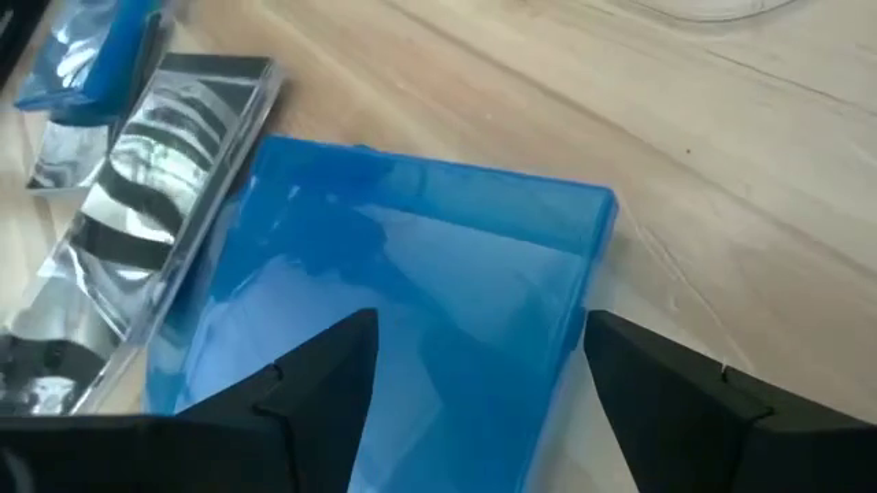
Q: How far past the fingertips, in the pointing direction, is the blue case at (458, 245), in m? No need to be exact.
A: roughly 0.03 m
